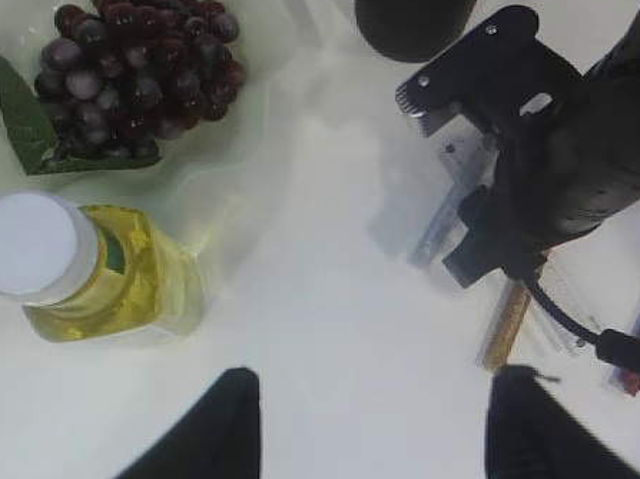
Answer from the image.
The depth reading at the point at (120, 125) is 42.1 cm.
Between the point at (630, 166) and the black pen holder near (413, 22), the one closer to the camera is the point at (630, 166).
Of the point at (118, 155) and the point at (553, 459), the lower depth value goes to the point at (553, 459).
